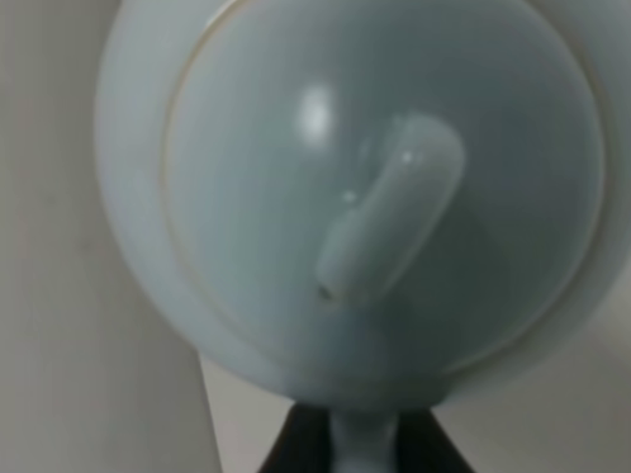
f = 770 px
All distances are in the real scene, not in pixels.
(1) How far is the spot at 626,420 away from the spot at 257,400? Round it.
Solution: Approx. 0.13 meters.
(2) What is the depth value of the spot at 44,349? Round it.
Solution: Approx. 0.29 meters.
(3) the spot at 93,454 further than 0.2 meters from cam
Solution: Yes.
